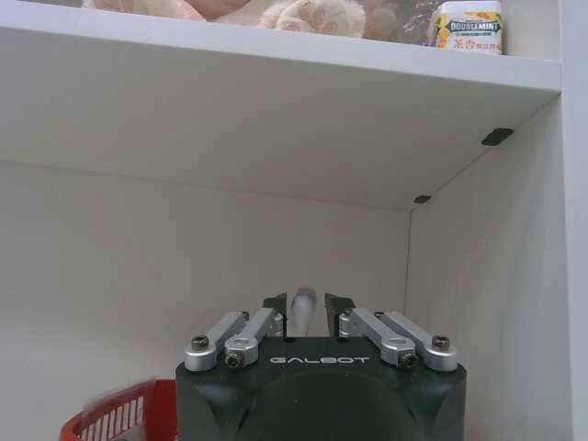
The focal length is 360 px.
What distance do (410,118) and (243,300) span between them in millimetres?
256

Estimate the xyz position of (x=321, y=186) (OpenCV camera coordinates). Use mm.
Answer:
(32, -37, 367)

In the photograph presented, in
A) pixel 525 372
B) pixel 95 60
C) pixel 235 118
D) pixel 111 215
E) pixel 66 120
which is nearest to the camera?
pixel 525 372

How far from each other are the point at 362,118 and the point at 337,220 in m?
0.19

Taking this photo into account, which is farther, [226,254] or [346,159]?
[226,254]

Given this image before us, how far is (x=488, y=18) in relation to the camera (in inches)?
9.44

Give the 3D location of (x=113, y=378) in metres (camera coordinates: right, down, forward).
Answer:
(-0.183, 0.162, 0.371)

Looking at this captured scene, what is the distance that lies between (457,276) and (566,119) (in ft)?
0.43

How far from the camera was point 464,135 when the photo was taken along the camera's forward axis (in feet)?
0.76

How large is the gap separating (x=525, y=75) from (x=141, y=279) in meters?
0.38

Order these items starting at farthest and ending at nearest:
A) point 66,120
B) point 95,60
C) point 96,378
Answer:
point 96,378 → point 66,120 → point 95,60

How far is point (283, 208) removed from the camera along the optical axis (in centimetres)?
41.2

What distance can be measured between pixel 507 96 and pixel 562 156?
42 millimetres

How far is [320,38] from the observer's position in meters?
0.19

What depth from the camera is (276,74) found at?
19.9cm

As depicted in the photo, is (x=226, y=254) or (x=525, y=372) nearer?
(x=525, y=372)

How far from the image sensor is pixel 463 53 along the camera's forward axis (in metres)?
0.18

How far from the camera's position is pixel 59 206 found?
41.4cm

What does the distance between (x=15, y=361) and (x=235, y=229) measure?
0.27 metres

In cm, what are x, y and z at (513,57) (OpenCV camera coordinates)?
(11.5, -8.5, 18.3)

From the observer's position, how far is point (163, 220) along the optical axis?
40.9 cm

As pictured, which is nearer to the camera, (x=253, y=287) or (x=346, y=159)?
(x=346, y=159)

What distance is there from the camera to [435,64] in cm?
18.3
